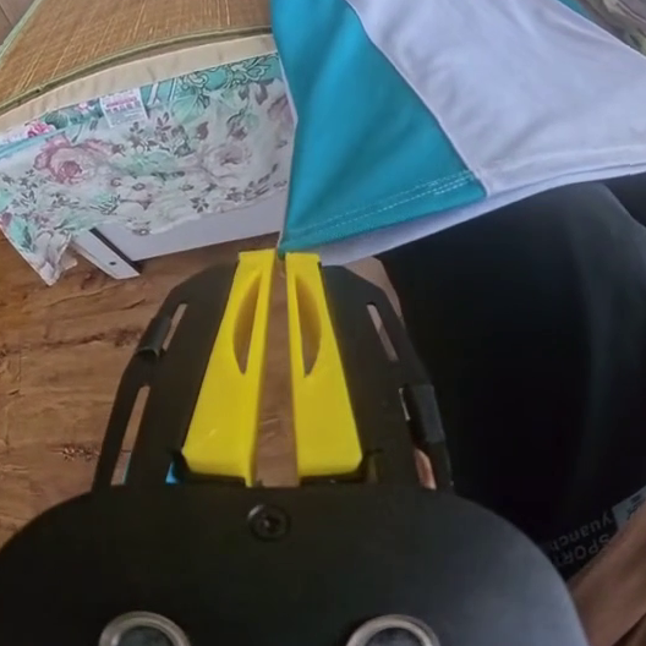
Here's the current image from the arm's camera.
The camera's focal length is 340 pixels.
Between the point at column 111, row 37 and the point at column 175, row 208, what's closest to the camera?
Answer:
point at column 111, row 37
Measure how far the point at column 80, row 196 and the point at column 111, row 37 are from each other. Give it in cm. Just the number.
Answer:
23.1
Give me the range from the camera to the point at column 80, row 196. Give it in cm. Just the number.
Answer:
39.0
Between the point at column 217, row 187 and the point at column 28, row 465, which is at greater depth?
Answer:
point at column 28, row 465
What's the distance to the point at column 218, row 86 from the camera position (cm)? Just the number.
Answer:
29.9
